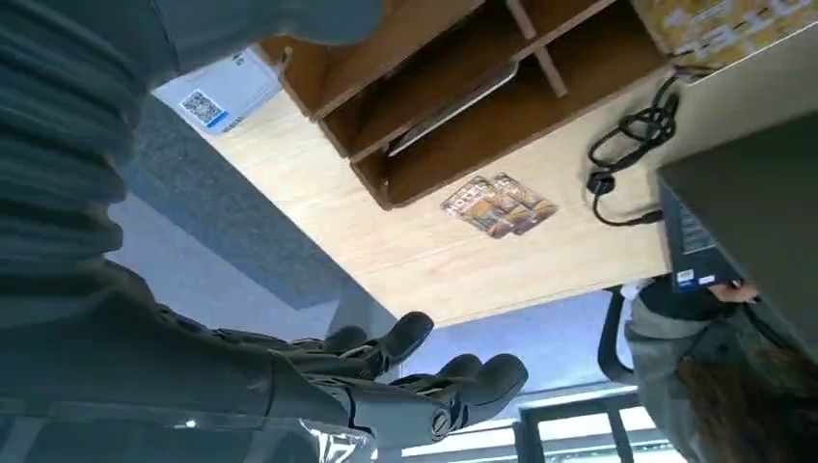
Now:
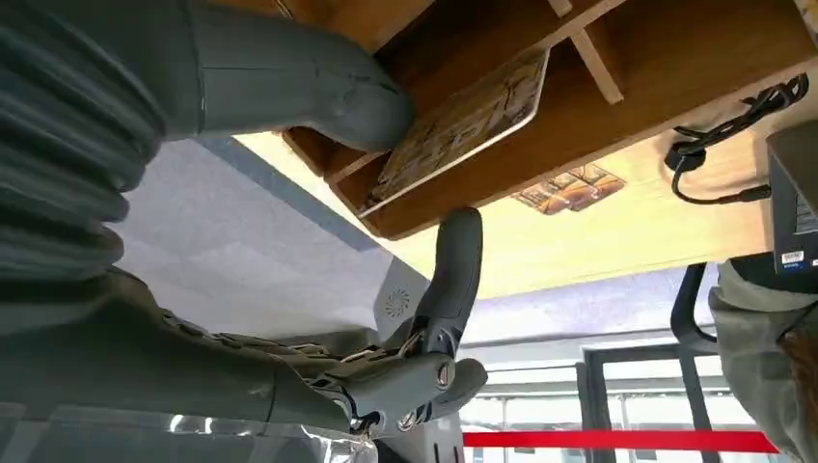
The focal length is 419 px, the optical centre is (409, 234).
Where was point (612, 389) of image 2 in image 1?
[548, 450]
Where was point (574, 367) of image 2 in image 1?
[511, 427]
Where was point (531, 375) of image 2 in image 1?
[470, 440]
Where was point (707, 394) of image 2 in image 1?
[634, 449]
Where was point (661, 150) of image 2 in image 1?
[583, 180]
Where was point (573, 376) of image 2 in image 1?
[511, 438]
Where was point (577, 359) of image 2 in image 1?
[514, 418]
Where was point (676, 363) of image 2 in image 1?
[604, 417]
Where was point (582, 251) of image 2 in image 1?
[523, 275]
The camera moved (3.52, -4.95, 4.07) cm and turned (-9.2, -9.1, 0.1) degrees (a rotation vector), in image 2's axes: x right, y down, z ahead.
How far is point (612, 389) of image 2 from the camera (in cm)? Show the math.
Match in image 1: (548, 450)
Lens distortion: small
With the camera's turn undone = (548, 450) rotated by (9.2, 9.1, -0.1) degrees = (614, 381)
Shift in y = 381 - 389 = -8 px, too small to triangulate
Depth by eye ≈ 331.5 cm
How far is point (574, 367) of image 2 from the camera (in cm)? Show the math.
Match in image 1: (511, 427)
Lens distortion: small
With the camera's turn undone = (511, 427) rotated by (9.2, 9.1, -0.1) degrees = (577, 358)
Shift in y = 358 - 367 = -9 px, too small to triangulate
Depth by eye ≈ 349.0 cm
